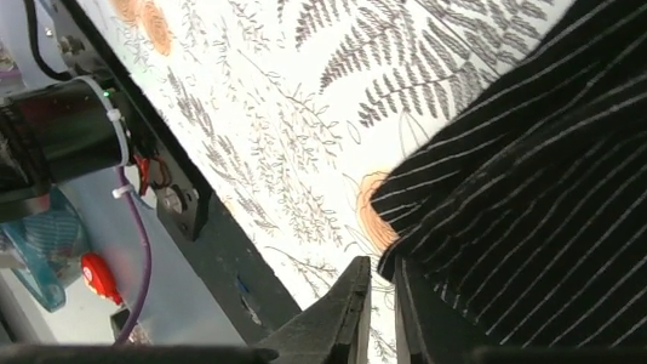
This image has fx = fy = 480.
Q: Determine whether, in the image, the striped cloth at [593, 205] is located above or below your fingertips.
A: above
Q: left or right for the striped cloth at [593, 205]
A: right
